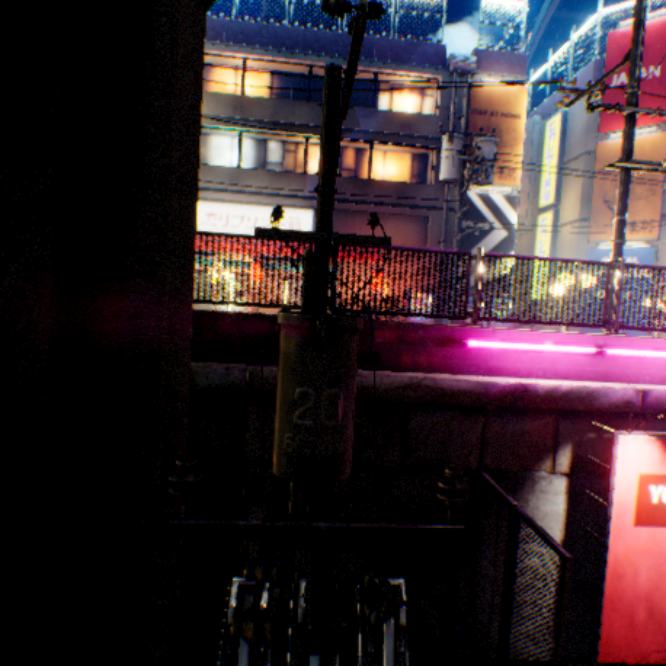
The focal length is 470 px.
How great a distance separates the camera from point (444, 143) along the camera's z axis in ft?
56.3

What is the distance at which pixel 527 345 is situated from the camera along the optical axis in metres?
7.25

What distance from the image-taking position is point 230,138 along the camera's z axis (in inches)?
819

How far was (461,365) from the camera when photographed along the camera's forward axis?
24.4ft

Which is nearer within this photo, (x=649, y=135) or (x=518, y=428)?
(x=518, y=428)

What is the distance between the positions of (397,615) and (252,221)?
19.5m

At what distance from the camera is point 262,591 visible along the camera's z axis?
2070mm

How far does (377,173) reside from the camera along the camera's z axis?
2123 cm

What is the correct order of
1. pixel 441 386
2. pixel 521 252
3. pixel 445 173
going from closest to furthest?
pixel 441 386 → pixel 445 173 → pixel 521 252

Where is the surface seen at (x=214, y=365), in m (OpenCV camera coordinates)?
(-1.70, 0.47, 6.76)

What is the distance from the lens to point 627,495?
21.9ft

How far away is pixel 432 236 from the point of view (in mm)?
20524

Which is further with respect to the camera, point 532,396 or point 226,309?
point 226,309

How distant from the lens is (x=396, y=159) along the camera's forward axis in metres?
21.2

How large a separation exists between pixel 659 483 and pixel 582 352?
7.15ft

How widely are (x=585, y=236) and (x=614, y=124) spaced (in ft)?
15.7

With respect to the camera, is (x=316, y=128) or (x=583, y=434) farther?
(x=316, y=128)

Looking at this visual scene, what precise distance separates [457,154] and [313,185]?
6.38 metres

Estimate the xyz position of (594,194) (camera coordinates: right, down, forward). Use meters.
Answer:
(11.53, -6.14, 20.19)

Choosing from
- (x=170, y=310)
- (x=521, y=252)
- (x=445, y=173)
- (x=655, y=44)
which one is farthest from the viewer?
(x=521, y=252)

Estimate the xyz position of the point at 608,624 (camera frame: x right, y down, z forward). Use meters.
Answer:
(4.09, 4.33, 6.78)

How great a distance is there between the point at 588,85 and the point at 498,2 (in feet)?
44.5

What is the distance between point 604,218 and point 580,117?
16.7 ft
